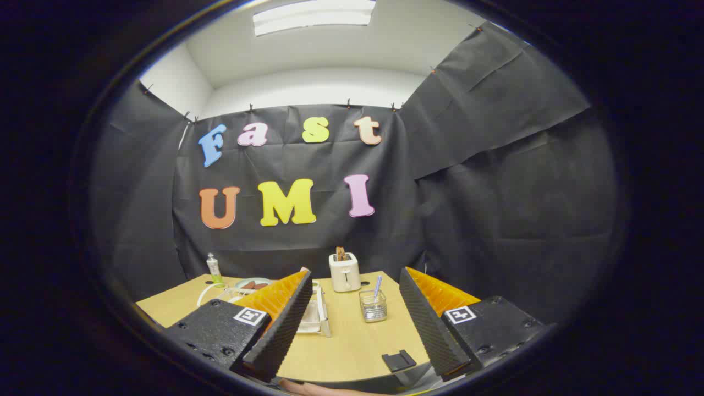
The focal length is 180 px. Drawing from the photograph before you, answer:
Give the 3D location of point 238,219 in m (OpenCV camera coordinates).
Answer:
(-0.735, 0.121, 0.917)

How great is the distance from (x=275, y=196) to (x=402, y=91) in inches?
62.82

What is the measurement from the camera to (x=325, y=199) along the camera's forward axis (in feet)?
3.517

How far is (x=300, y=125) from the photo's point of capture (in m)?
1.120

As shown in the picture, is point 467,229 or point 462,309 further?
point 467,229

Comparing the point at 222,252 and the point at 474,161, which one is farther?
the point at 222,252

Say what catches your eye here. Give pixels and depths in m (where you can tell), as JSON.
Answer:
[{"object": "green label", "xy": [213, 269]}, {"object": "desk", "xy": [352, 344]}, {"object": "white toaster", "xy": [345, 272], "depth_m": 0.686}, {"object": "small black block", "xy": [399, 360]}, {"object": "dish rack", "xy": [318, 313]}, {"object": "white cable", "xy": [199, 299]}]

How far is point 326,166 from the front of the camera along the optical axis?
1.114 m

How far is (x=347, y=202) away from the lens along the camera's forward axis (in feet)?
3.570

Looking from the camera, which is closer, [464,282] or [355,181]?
[464,282]

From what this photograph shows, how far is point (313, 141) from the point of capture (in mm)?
1122

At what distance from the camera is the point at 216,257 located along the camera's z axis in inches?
32.20

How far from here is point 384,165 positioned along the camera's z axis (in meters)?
1.166

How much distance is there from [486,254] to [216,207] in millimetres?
1525

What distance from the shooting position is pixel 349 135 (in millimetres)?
1182

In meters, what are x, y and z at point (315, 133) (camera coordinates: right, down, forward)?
(-0.292, -0.559, 1.134)

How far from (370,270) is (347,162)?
32.14 inches

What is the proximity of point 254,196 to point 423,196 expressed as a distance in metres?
1.079
